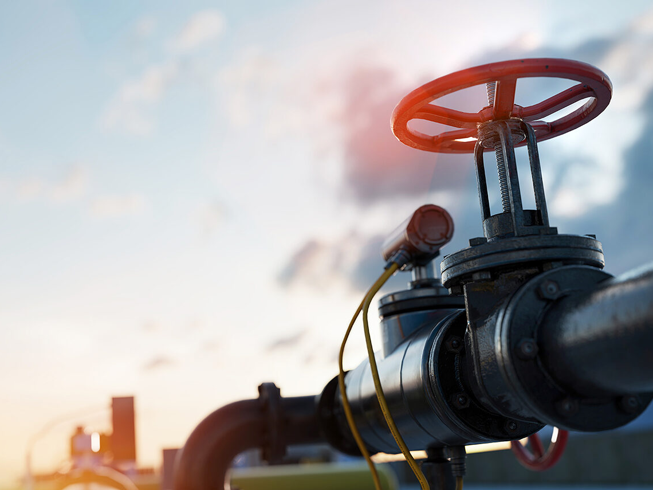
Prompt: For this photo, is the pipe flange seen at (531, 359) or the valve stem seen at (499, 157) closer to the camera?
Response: pipe flange

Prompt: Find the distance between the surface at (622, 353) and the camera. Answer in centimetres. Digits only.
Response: 123

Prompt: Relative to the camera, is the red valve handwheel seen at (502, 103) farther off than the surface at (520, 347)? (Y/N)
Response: Y.

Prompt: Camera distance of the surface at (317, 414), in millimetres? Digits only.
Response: 2334

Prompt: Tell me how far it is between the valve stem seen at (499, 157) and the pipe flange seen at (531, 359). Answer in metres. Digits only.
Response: 0.38

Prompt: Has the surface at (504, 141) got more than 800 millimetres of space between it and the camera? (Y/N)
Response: Y.

